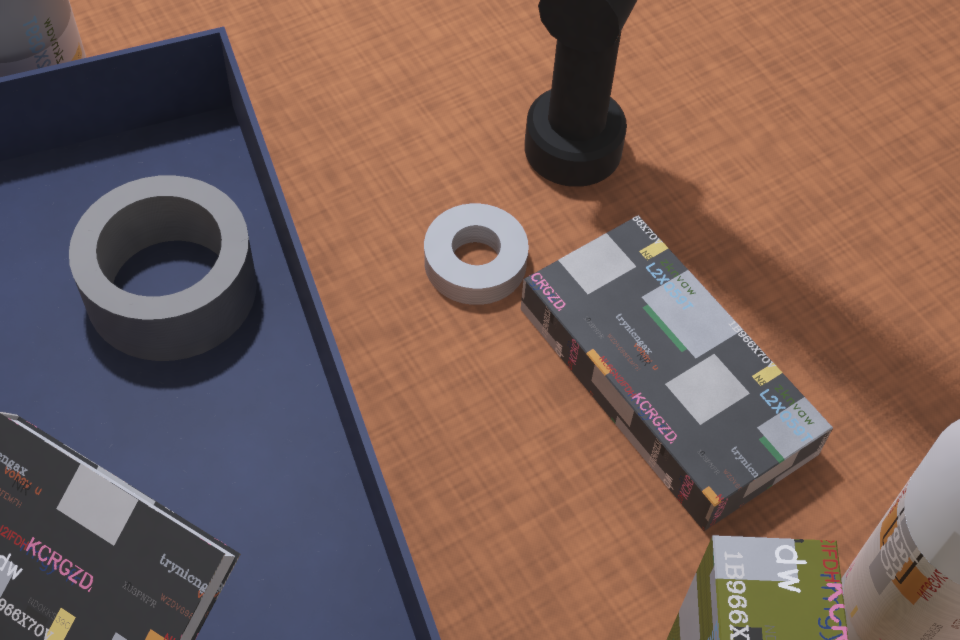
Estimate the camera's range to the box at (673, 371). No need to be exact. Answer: Roughly 81 centimeters.
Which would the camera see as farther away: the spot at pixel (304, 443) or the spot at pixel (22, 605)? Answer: I think the spot at pixel (304, 443).
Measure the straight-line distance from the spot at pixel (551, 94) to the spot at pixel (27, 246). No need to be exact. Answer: Around 36 centimeters, point to point.
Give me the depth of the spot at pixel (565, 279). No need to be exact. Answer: It's 84 centimeters away.
